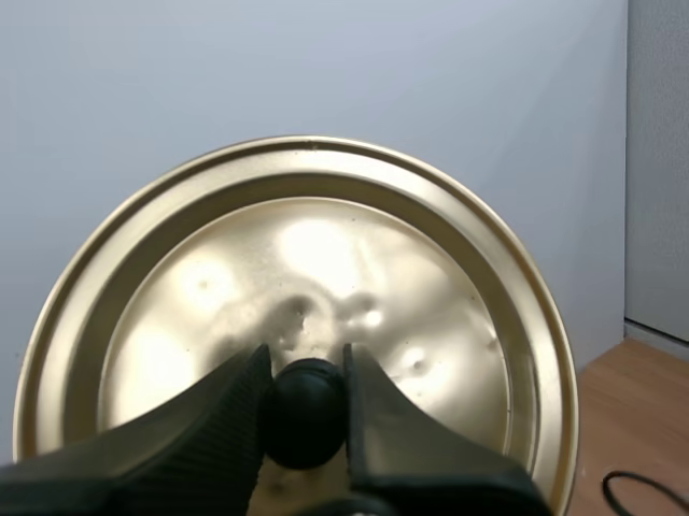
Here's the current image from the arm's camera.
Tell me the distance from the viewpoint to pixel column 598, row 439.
24.8 inches

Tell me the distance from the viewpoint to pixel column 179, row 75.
14.2 inches

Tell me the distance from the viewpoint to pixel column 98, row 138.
13.6 inches

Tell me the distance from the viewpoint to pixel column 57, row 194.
13.5 inches

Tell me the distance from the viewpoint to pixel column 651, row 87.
24.2 inches

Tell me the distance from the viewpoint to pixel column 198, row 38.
14.2 inches

